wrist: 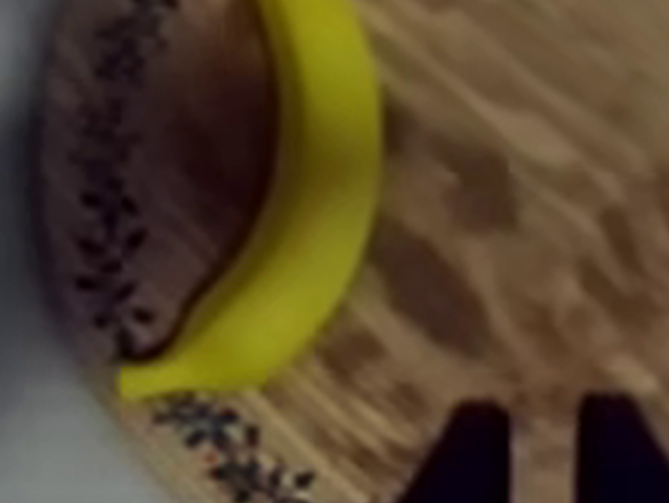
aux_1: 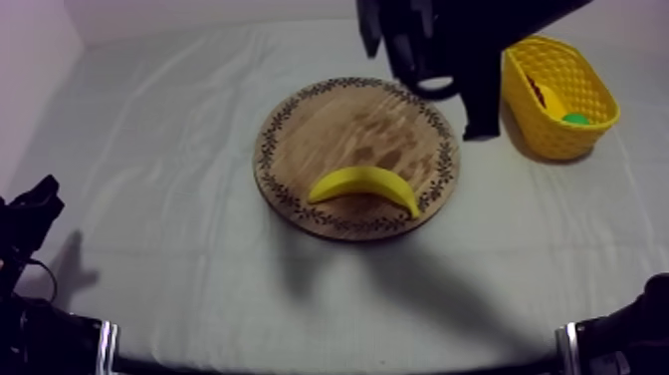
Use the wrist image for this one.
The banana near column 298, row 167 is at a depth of 33 cm.
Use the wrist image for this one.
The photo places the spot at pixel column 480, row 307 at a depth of 39 cm.
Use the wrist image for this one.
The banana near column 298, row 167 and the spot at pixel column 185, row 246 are 5 cm apart.
